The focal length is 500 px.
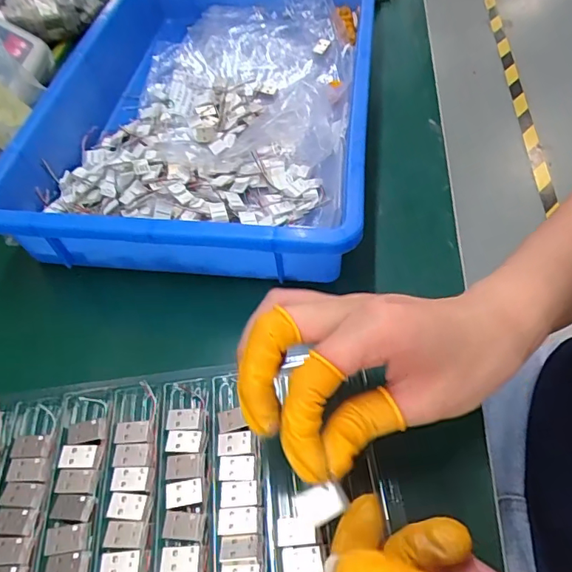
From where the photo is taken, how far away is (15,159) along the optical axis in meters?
0.339

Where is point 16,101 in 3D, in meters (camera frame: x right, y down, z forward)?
(-0.214, -0.147, 0.395)

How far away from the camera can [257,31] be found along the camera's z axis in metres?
0.464

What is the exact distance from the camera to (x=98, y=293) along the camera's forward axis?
356 mm

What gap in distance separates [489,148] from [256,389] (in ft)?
6.061

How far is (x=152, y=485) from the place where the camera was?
266 mm

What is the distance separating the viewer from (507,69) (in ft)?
5.608

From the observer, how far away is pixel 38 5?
19.69 inches

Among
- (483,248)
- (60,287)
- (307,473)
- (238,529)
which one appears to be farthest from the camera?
(483,248)

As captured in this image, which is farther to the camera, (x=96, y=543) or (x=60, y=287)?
(x=60, y=287)

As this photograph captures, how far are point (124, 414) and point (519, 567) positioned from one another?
27.5cm

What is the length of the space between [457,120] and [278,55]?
1.377 m

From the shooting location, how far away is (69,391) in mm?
298

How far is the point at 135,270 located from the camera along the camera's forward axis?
349 mm

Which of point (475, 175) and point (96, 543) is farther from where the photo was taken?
point (475, 175)

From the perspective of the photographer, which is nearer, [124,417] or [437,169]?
[124,417]

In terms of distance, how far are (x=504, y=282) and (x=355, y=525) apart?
0.143 meters

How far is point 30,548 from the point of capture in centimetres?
25.1

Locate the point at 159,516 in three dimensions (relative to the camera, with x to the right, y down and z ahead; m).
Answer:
(-0.063, 0.114, 0.255)

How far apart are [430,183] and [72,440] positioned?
0.985ft

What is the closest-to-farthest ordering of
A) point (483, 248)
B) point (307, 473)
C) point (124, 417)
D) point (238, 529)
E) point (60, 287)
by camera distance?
1. point (307, 473)
2. point (238, 529)
3. point (124, 417)
4. point (60, 287)
5. point (483, 248)

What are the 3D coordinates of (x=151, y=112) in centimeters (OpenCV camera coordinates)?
(-11.7, -15.1, 43.2)

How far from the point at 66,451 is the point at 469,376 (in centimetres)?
21.1
